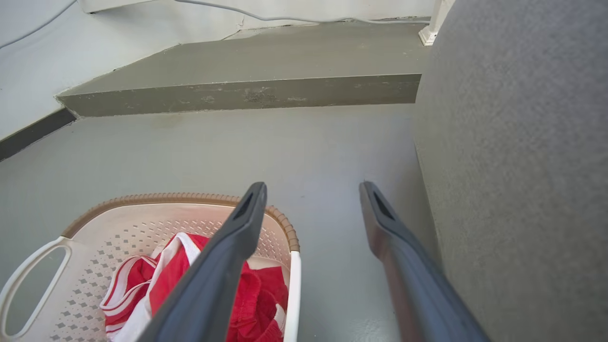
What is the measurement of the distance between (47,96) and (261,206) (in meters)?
0.881

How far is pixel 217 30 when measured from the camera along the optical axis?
0.765 m

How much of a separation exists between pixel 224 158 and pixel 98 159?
1.096ft

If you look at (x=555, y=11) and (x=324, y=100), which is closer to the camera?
(x=555, y=11)

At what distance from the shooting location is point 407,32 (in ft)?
2.008

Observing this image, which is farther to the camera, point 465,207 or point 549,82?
point 465,207

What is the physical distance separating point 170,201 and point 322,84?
0.394 m

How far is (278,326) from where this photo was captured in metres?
0.242

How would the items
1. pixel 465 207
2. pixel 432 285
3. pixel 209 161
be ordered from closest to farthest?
pixel 432 285 → pixel 465 207 → pixel 209 161

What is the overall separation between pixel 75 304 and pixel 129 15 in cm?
71.6

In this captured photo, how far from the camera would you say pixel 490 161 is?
163mm

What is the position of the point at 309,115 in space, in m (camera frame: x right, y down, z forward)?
(0.015, -0.131, 0.556)

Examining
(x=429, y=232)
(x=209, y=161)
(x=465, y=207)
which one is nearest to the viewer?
(x=465, y=207)

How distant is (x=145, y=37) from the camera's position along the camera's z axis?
673 mm

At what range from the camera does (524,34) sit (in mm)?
148

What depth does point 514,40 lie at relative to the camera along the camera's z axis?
0.154 metres

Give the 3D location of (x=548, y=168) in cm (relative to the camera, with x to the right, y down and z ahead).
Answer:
(13.3, -0.1, 12.1)

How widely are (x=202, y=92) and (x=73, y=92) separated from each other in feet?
1.286

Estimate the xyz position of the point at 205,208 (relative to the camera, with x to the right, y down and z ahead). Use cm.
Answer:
(-12.0, 4.7, 28.5)

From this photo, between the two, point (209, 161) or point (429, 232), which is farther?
point (209, 161)

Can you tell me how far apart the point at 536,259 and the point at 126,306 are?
424 millimetres

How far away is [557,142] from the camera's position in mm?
118

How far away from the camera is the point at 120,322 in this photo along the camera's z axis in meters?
0.288
